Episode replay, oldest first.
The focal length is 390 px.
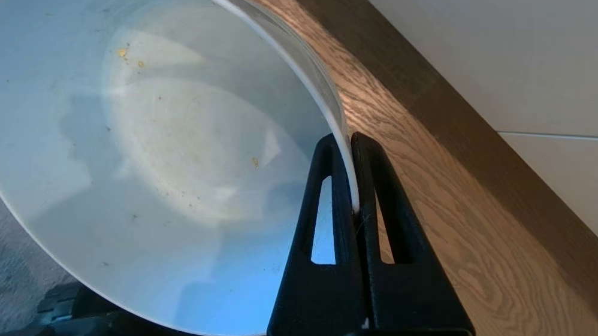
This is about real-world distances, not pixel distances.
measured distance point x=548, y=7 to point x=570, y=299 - 668 millimeters
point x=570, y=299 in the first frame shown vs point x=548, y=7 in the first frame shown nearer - point x=548, y=7 in the first frame shown
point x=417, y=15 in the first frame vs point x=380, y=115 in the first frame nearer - point x=417, y=15 in the first frame
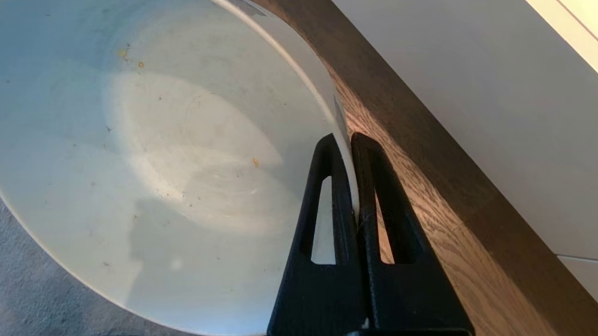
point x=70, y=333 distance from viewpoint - 678 millimeters
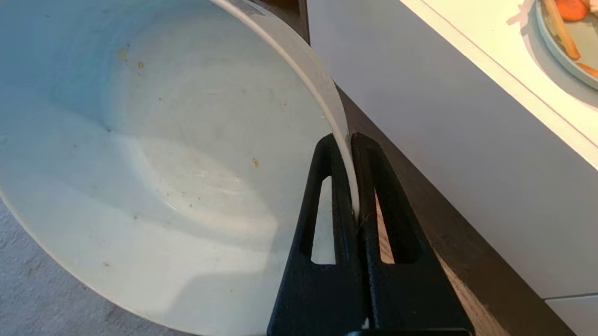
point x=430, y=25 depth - 409 millimeters
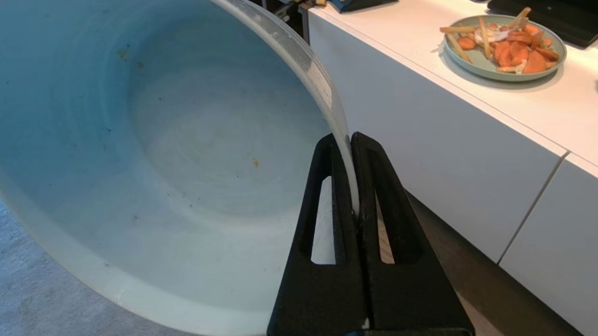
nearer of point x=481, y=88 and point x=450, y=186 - point x=481, y=88
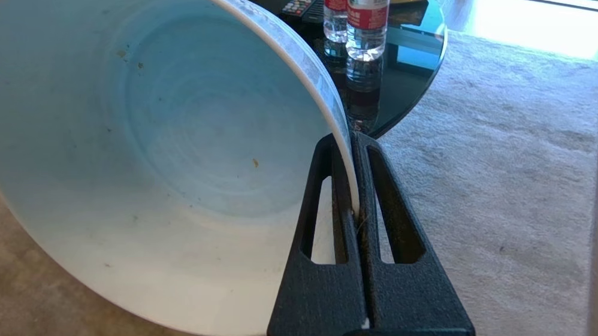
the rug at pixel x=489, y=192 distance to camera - 976 millimeters
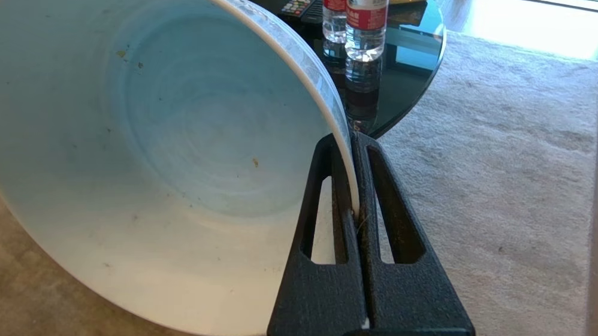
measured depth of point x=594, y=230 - 892 millimeters
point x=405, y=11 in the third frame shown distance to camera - 427 millimeters
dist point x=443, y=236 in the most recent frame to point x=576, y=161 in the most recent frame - 486 millimeters
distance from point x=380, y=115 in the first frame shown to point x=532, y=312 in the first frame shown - 484 millimeters
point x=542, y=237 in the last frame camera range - 882 millimeters
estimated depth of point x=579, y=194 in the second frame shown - 394 millimeters
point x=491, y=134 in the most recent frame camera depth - 1121 millimeters
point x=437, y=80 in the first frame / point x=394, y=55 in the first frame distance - 87 millimeters
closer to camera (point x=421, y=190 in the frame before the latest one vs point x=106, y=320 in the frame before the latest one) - point x=106, y=320 in the frame before the latest one
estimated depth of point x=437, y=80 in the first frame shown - 649 millimeters
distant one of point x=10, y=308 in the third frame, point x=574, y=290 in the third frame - point x=10, y=308 in the third frame
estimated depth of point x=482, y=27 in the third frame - 401 millimeters
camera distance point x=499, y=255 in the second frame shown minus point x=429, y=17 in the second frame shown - 234 millimeters
